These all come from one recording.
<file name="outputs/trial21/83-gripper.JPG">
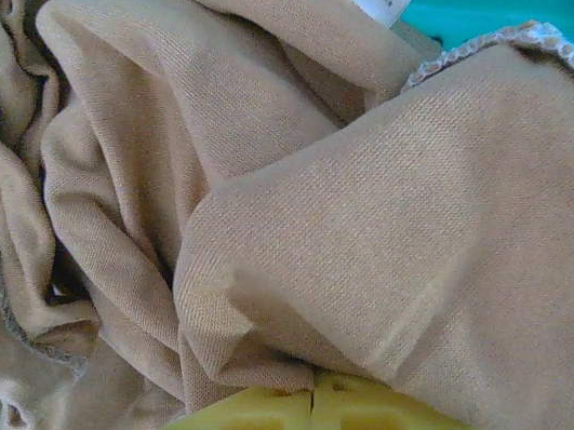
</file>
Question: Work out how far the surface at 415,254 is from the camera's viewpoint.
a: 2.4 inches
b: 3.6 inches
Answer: a

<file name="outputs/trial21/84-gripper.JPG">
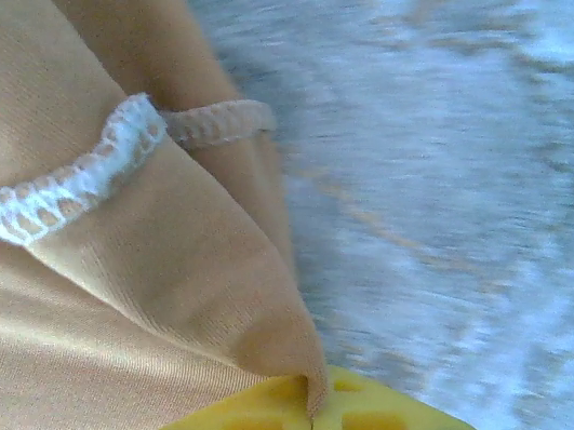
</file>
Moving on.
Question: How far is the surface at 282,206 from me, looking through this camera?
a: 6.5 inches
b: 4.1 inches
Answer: b

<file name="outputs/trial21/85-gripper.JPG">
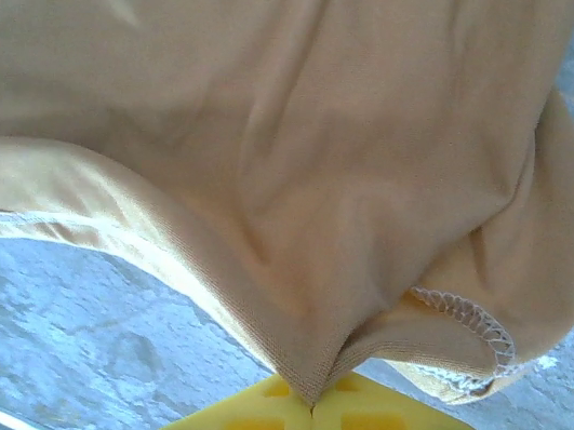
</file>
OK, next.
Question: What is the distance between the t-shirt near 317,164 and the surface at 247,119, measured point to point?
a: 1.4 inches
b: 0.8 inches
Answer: a

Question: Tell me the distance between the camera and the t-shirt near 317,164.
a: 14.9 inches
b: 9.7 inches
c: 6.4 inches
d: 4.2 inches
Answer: c

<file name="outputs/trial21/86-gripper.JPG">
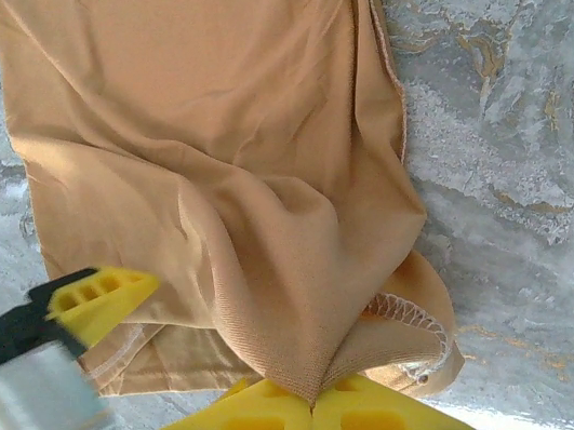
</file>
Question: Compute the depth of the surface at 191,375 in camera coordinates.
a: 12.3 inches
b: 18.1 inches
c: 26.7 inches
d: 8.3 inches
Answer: a

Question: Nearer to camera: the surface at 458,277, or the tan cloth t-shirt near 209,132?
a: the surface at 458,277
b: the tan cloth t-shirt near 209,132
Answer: a

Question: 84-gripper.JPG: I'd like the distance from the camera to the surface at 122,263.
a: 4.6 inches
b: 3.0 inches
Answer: b

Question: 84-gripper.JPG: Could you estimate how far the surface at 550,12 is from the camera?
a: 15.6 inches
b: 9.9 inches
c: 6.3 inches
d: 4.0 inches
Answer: d

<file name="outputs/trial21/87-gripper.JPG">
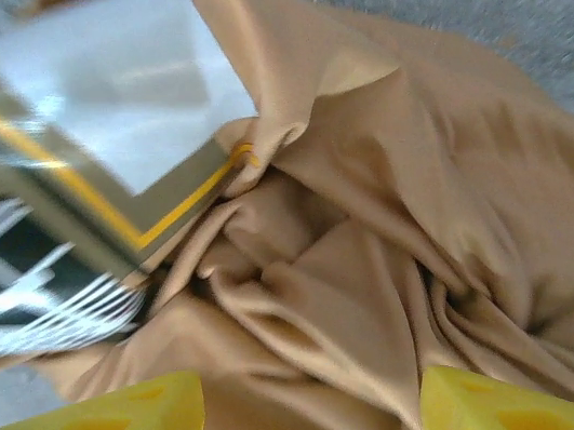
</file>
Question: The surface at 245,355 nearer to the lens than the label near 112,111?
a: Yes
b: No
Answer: b

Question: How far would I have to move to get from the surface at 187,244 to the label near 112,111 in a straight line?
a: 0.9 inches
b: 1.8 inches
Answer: b

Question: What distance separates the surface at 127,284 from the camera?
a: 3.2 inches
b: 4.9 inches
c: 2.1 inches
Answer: b

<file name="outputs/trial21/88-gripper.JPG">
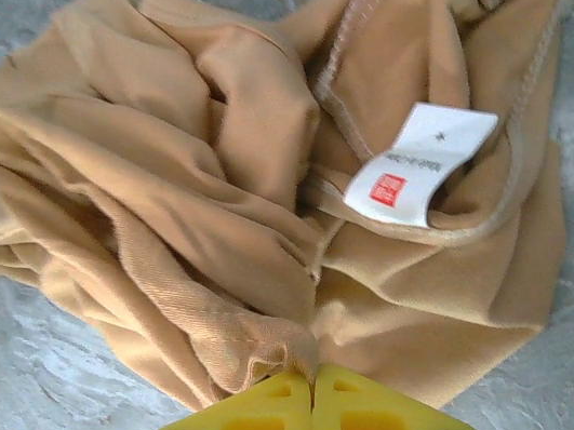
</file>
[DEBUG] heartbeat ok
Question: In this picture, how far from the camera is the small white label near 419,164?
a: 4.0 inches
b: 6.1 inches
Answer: a

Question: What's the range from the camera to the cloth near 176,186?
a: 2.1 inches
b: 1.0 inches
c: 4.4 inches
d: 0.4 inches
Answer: c

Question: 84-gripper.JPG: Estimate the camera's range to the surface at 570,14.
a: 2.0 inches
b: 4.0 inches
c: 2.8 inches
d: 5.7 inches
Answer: b

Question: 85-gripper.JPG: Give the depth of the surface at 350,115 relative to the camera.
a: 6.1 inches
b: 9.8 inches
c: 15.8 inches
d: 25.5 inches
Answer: a

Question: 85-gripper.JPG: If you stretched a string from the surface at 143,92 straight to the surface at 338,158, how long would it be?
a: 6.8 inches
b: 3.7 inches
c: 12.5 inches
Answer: b

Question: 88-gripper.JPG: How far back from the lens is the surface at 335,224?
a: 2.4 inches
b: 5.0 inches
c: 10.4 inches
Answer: b

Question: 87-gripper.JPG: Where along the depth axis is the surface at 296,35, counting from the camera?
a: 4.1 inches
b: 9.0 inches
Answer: a

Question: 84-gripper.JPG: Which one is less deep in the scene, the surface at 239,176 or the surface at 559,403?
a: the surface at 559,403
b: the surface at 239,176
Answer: b

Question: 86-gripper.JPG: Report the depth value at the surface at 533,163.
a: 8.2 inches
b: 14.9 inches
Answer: a

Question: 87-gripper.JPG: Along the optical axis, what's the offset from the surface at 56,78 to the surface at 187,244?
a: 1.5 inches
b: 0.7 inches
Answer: a

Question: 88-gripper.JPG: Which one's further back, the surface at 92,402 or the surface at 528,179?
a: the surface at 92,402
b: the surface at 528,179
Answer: a

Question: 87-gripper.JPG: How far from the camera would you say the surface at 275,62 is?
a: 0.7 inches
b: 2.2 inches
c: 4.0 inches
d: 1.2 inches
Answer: c

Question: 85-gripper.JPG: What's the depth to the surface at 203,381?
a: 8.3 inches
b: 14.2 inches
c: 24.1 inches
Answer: a

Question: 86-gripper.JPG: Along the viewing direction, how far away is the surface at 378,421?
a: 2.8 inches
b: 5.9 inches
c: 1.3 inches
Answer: a

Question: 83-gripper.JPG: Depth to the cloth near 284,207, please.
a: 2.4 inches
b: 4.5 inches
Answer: a

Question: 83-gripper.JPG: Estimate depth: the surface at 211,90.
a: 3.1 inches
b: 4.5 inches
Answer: a

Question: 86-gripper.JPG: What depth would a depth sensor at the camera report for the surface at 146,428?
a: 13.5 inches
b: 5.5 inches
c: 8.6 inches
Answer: a

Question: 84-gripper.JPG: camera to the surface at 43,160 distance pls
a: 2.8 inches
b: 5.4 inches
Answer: a

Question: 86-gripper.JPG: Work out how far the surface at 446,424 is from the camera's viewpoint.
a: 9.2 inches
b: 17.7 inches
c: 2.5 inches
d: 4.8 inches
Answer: c

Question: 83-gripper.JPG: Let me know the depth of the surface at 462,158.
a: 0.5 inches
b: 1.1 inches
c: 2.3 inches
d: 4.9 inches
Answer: c

